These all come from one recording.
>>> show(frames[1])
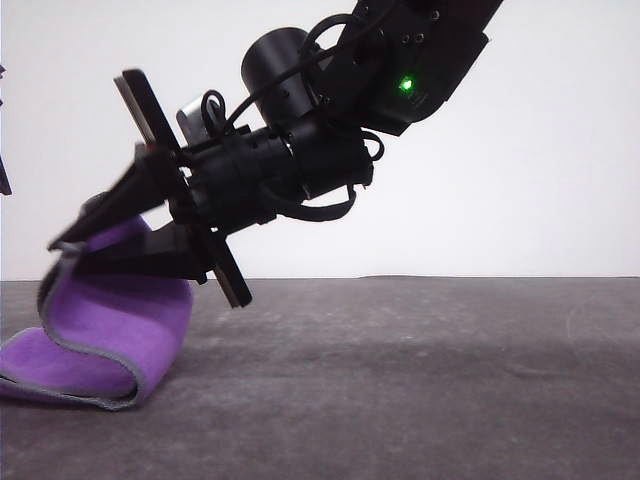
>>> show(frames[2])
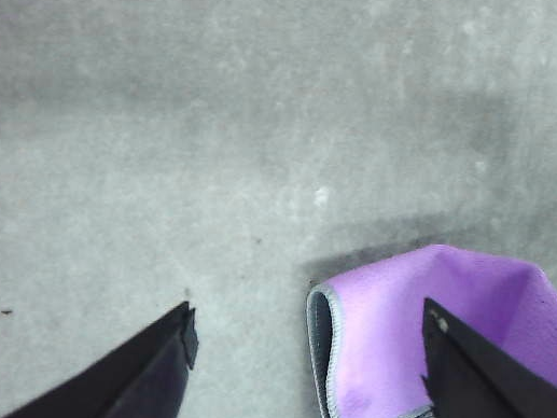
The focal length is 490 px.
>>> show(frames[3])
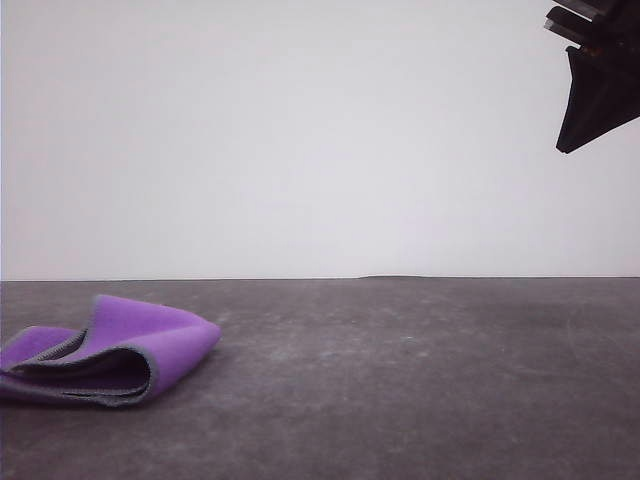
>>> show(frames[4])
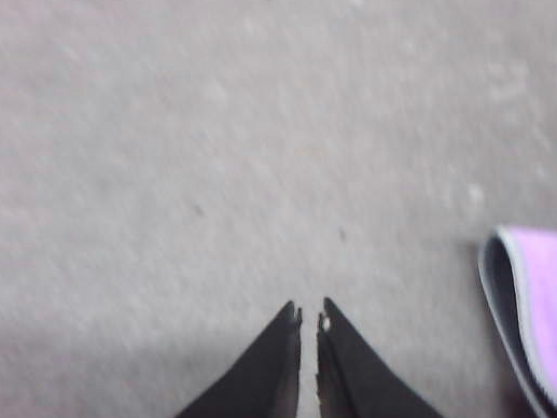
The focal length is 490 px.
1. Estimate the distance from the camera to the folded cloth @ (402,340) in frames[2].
28.3 cm
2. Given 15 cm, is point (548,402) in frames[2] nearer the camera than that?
Yes
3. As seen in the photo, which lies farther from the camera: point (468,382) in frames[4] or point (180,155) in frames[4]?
Point (180,155) in frames[4]
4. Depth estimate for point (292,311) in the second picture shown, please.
27.1 cm
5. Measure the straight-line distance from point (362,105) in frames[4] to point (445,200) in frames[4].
9.4 cm
